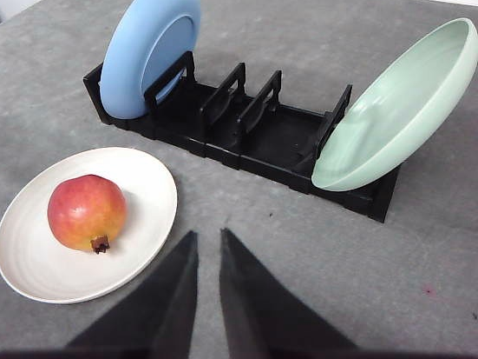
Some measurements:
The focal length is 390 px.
The estimated width of the red fruit is 0.077 metres.
